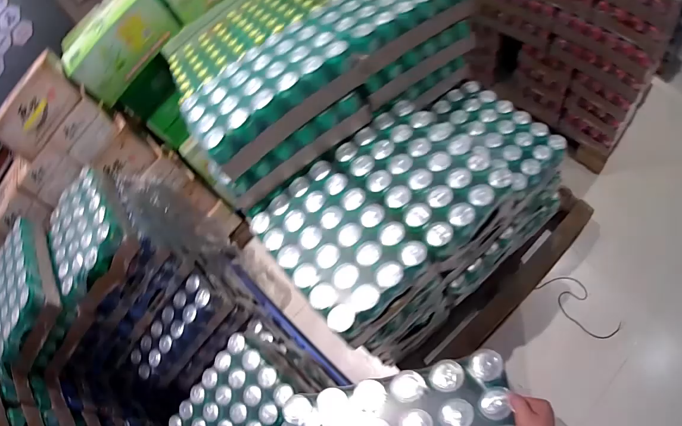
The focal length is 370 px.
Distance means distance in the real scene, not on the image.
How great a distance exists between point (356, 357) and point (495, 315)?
594mm

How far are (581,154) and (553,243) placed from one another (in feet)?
1.680

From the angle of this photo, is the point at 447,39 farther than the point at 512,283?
No

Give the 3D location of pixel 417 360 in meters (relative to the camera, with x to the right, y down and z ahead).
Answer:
(0.268, 0.523, 1.215)

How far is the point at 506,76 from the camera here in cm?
156.9

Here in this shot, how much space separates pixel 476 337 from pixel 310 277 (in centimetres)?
78.8

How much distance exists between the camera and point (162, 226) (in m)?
1.105

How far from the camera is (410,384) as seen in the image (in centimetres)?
53.2

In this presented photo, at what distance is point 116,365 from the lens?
964mm

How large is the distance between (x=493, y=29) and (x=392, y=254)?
127.2 cm

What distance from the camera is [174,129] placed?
4.630 ft

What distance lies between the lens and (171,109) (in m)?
1.304

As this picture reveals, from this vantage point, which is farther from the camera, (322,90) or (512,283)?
(512,283)

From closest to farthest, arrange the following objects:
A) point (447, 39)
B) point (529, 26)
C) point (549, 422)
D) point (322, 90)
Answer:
point (549, 422)
point (322, 90)
point (447, 39)
point (529, 26)

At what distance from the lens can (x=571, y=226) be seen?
1.331 metres

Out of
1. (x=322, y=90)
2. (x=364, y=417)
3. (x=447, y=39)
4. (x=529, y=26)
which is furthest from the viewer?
(x=529, y=26)

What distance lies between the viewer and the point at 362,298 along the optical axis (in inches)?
28.70

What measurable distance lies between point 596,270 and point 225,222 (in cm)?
160.9

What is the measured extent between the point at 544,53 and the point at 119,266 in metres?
1.679

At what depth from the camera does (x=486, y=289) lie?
4.117 feet

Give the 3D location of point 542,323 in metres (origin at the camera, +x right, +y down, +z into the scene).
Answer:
(0.795, 0.423, 1.251)

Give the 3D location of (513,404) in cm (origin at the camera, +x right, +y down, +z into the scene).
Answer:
(25.6, 28.2, 45.1)
